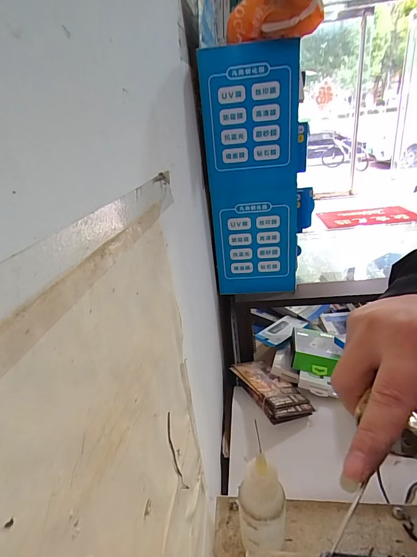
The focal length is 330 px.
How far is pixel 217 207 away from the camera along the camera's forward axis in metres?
0.857

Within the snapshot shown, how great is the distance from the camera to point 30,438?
158 millimetres

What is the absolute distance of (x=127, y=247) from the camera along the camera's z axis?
290 millimetres

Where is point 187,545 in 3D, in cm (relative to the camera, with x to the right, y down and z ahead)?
(-2.6, 34.2, 42.4)

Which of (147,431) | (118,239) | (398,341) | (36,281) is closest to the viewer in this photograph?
(36,281)

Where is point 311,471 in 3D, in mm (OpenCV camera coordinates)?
(250, 469, 801)

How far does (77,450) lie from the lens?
0.193 meters

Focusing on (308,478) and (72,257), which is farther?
(308,478)

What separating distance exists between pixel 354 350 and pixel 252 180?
691 mm

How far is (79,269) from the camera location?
21.1 centimetres

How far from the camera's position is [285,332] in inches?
42.44

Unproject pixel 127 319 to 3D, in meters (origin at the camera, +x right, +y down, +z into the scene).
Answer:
(-0.069, 0.035, 0.281)

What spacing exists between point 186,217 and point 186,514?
57.2cm

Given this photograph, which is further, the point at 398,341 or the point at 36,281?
the point at 398,341

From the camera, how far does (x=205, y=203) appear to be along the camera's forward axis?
81.8cm

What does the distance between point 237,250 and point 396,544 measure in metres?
0.704

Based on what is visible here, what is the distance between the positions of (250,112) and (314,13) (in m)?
0.212

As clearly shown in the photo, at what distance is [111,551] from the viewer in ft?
0.744

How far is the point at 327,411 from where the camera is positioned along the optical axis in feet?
2.773

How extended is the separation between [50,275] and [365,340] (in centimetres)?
19.9

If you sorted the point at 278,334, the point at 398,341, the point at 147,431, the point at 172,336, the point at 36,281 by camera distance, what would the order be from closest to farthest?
the point at 36,281
the point at 398,341
the point at 147,431
the point at 172,336
the point at 278,334

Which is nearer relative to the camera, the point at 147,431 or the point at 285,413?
the point at 147,431

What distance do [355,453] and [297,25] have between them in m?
0.824
